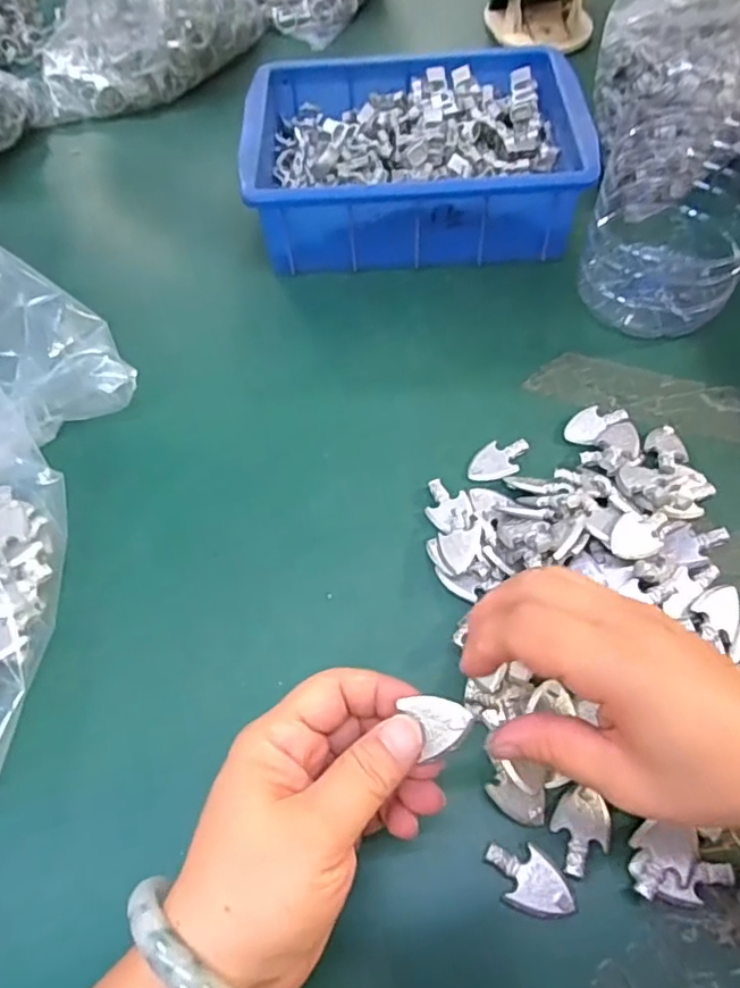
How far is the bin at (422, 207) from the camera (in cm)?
49.5
